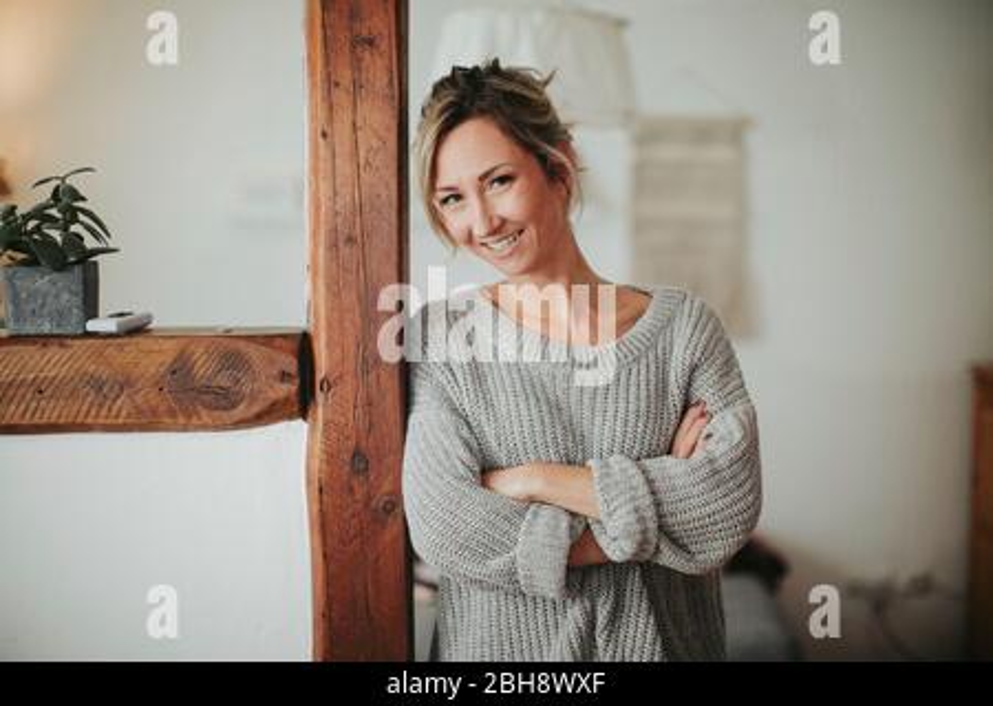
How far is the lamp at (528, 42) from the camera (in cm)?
156.8
